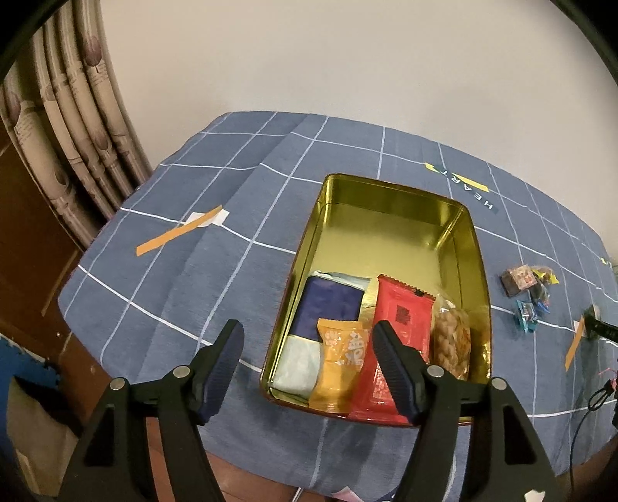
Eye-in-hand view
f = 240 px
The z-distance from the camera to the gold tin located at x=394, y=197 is 10.4 in.
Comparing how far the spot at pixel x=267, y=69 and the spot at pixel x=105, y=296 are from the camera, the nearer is the spot at pixel x=105, y=296.
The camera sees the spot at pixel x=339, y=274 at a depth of 8.8 in.
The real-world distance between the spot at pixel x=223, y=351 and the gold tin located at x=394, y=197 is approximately 9.9 in.
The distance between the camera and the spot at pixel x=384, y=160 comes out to 14.4 in.
